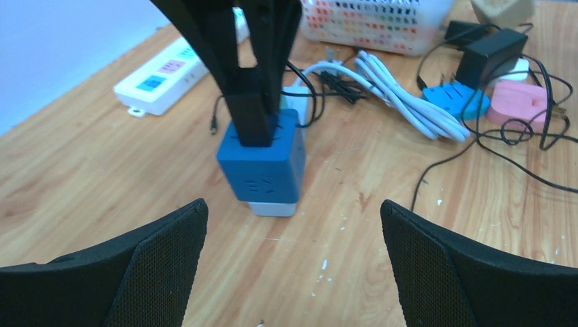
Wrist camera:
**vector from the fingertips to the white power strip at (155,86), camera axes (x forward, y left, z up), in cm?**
(25.3, 19.0, 12.8)

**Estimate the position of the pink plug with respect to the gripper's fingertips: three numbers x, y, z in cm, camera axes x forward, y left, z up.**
(17.9, -25.5, 9.1)

